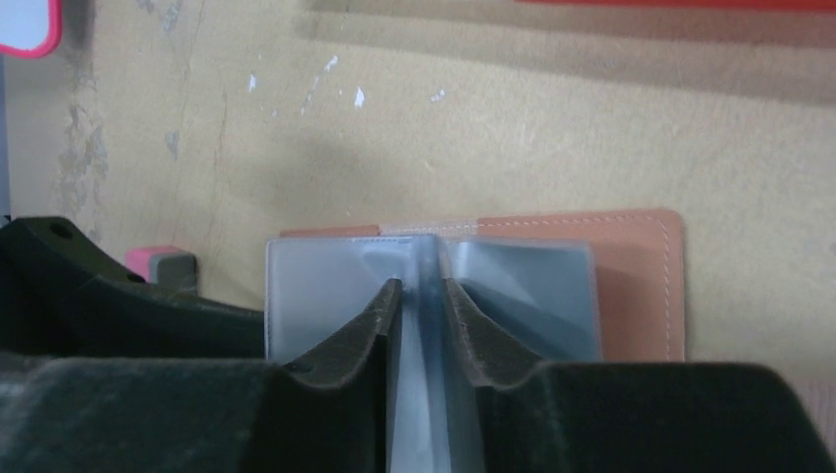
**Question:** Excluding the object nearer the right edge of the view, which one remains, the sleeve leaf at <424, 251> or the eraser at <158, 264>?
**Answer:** The eraser.

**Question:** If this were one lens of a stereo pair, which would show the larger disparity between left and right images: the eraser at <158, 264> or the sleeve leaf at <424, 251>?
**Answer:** The sleeve leaf.

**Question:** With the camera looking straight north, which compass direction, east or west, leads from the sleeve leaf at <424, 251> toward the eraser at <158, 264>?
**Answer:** West.

